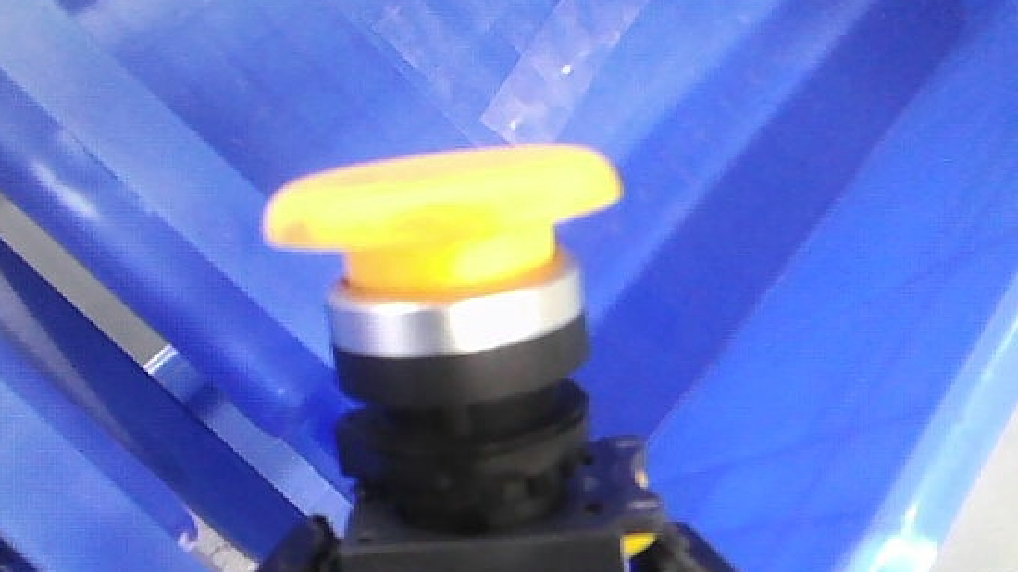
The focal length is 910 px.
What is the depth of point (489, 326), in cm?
9.7
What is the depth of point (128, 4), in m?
0.314
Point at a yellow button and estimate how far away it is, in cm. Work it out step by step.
Pixel: (441, 224)
Opposite edges: (268, 242), (596, 209)
Span in the image = sqrt((596 - 268)^2 + (242 - 209)^2) = 330 px
True span: about 3.6 cm
Depth = focal length * true span / span in the image = 910 * 3.6 / 330 = 9.9 cm
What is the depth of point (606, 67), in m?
0.390
